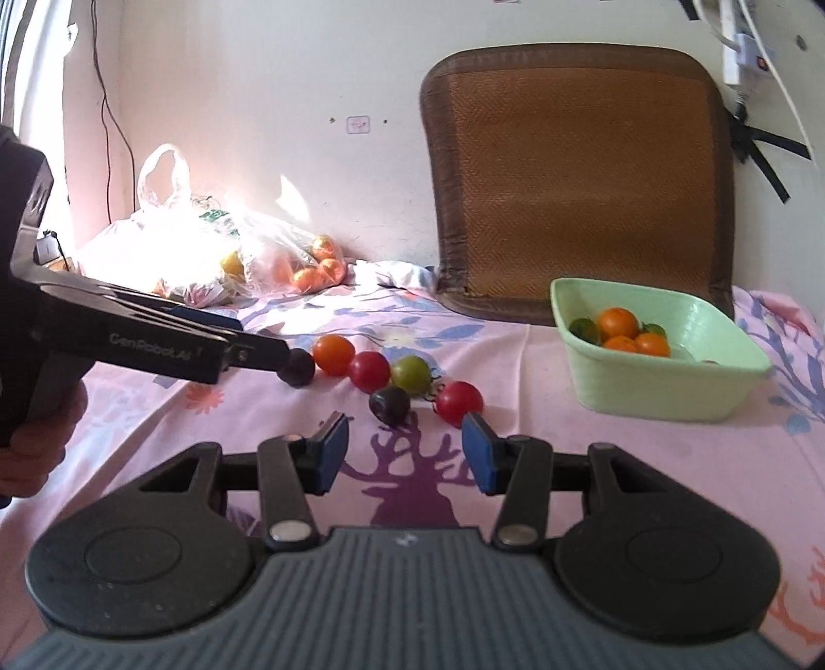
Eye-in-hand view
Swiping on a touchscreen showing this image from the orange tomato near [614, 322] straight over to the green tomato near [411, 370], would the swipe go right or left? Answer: Left.
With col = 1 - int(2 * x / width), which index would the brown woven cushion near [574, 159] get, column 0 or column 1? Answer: Column 0.
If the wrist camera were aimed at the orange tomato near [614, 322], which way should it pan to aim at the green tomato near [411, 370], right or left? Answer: Left.
